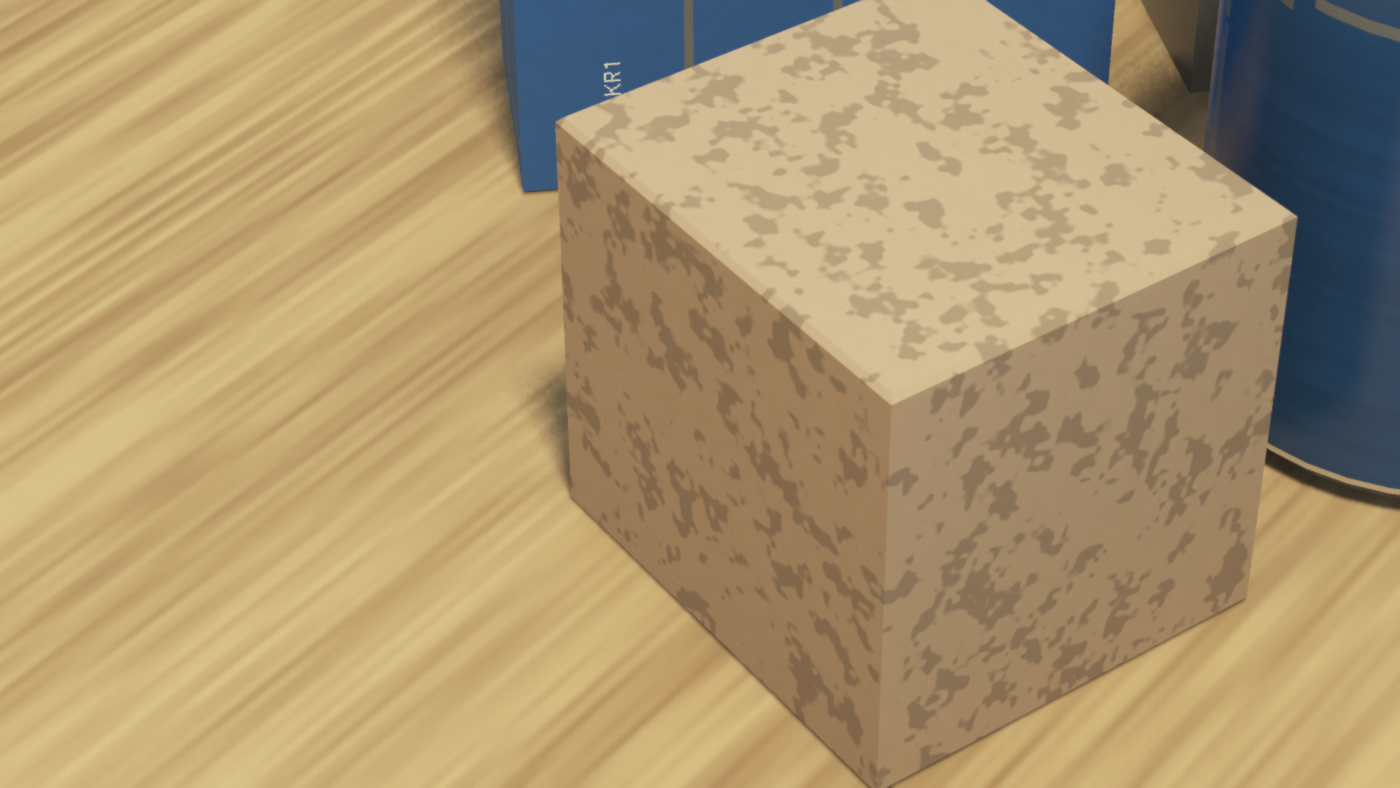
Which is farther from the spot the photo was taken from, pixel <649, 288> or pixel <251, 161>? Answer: I'd go with pixel <251, 161>.
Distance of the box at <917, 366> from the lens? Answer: Maybe 36.4 cm.
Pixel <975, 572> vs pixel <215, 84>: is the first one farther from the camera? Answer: No
